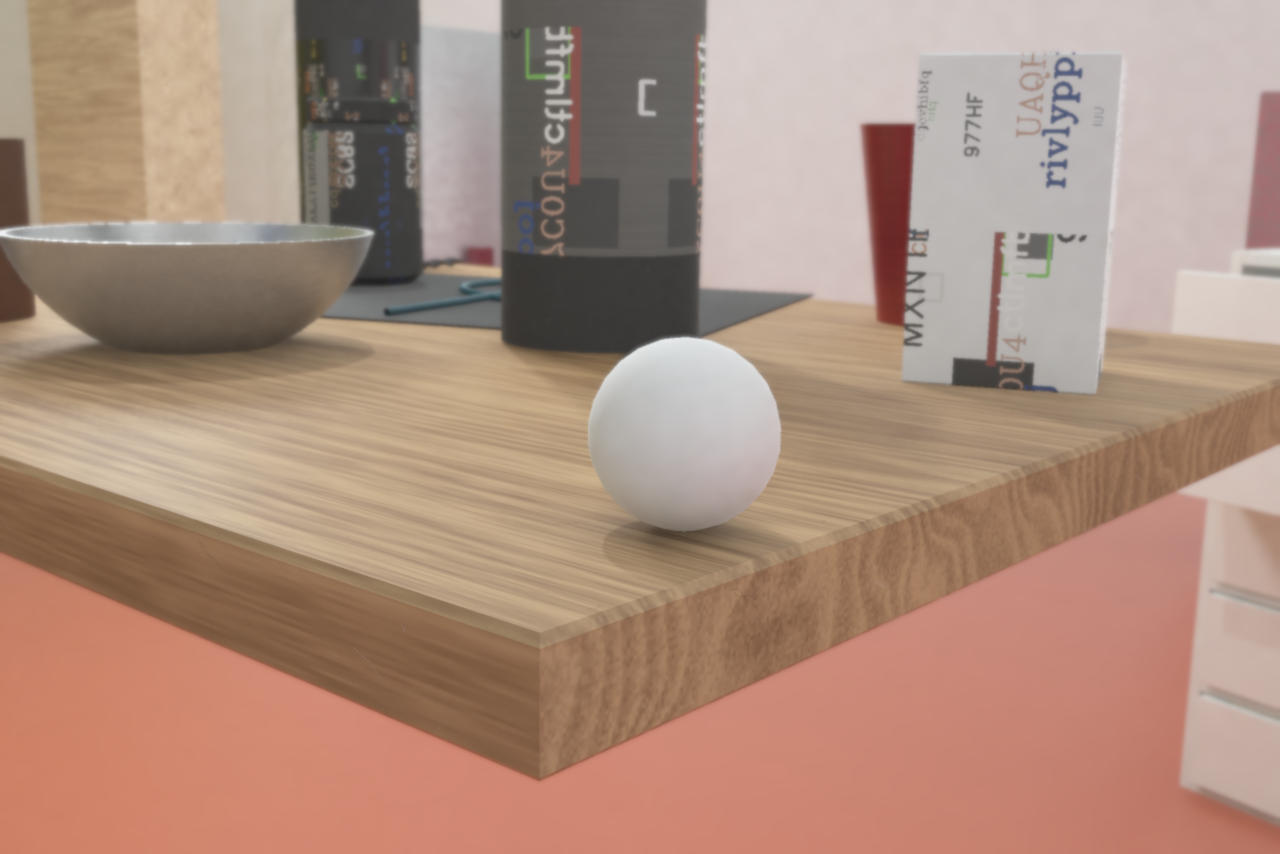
Operator: Less than 100 centimeters from the camera: is that where the jar at column 368, row 180 is?
Robot: Yep
Operator: Less than 41 centimeters from the camera: is that where the ball at column 684, row 434 is?
Robot: Yep
Operator: Less than 40 centimeters from the camera: is that where the bowl at column 187, row 280 is?
Robot: Nope
Operator: Less than 20 centimeters from the camera: is that where the box at column 1012, row 219 is?
Robot: Nope
Operator: Less than 150 centimeters from the camera: is that where the spot at column 334, row 161 is?
Robot: Yep
Operator: Less than 200 centimeters from the camera: is that where the spot at column 1112, row 308 is?
Robot: Nope
